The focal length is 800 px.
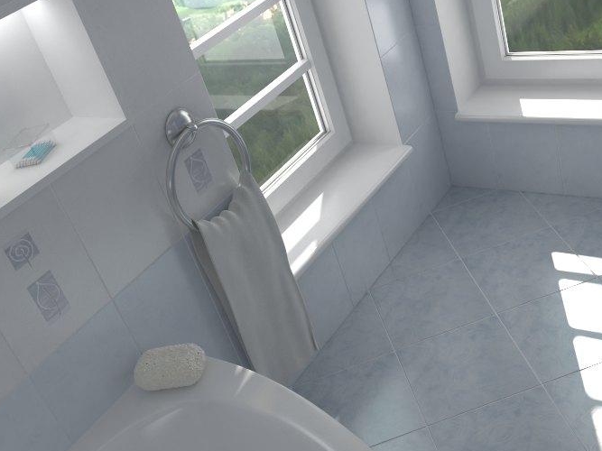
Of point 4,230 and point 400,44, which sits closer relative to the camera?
point 4,230

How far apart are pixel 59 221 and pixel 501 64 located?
5.94 ft

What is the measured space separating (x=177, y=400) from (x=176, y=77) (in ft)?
2.52

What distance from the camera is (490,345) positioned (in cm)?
233

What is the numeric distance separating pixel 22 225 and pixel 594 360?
1507 millimetres

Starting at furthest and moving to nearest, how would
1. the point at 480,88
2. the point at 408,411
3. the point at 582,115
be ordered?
the point at 480,88
the point at 582,115
the point at 408,411

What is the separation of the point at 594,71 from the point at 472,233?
0.70m

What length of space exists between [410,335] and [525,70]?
1095 millimetres

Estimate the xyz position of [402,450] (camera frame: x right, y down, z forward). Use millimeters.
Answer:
(269, 594, 2111)

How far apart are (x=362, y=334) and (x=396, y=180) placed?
22.8 inches

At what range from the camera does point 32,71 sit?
1.87 metres

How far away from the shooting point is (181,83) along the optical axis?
1.97 m

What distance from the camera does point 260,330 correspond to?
221 centimetres

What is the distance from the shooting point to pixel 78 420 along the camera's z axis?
184 cm

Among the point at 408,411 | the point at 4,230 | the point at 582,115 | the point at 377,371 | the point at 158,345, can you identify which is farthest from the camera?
the point at 582,115

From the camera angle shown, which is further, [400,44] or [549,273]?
[400,44]

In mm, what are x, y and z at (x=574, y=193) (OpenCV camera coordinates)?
(979, -114, 2821)

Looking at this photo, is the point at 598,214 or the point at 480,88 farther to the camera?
the point at 480,88

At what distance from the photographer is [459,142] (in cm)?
298

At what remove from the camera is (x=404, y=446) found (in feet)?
6.96

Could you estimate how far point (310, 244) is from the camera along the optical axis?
96.3 inches

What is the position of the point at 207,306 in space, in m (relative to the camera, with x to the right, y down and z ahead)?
(-0.25, 0.21, 2.12)

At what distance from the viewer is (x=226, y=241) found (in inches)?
81.0
